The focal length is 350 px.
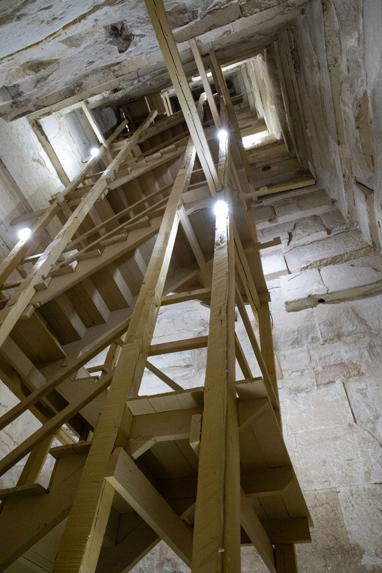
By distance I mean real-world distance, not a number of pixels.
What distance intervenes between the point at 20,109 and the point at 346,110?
5.63 m

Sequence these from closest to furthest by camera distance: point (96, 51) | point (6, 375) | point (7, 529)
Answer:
point (7, 529) → point (6, 375) → point (96, 51)

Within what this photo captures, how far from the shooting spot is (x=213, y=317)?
84.3 inches

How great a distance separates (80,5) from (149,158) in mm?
2161

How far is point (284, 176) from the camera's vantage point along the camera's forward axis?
896 cm

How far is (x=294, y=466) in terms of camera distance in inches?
167

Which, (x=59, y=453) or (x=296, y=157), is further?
(x=296, y=157)

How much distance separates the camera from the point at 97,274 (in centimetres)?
419

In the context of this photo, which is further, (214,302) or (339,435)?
(339,435)

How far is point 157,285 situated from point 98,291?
1.71 meters

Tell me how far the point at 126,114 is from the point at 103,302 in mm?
7629

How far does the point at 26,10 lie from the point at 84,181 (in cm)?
282

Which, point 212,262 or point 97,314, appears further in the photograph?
point 212,262

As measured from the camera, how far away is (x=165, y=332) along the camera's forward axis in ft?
22.4

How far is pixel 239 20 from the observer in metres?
5.90

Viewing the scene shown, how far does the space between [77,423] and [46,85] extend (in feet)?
18.6

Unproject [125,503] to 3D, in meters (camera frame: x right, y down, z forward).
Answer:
(-0.53, 1.74, 2.76)

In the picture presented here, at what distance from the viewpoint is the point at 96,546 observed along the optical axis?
1378 millimetres

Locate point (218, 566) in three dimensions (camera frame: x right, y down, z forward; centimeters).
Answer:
(9, 92, 114)

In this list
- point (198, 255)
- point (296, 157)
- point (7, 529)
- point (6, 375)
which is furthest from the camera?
point (296, 157)

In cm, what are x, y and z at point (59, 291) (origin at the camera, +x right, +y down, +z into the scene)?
(-138, 5, 362)

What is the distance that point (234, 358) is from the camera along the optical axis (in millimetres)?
2070

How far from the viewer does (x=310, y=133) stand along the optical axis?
24.5 feet
